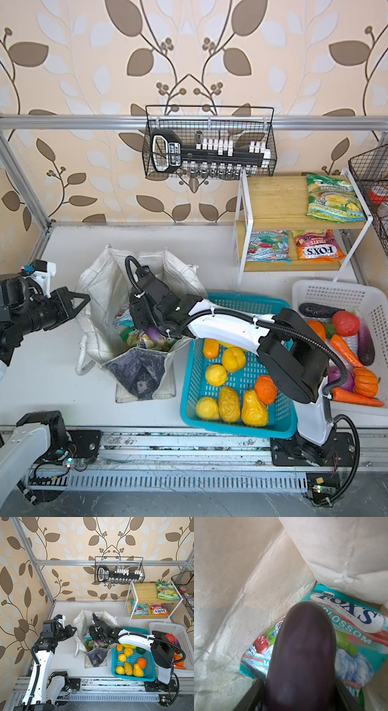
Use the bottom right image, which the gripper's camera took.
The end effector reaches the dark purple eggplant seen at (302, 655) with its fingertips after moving zero centimetres to the right, four centimetres up and one centimetre back.
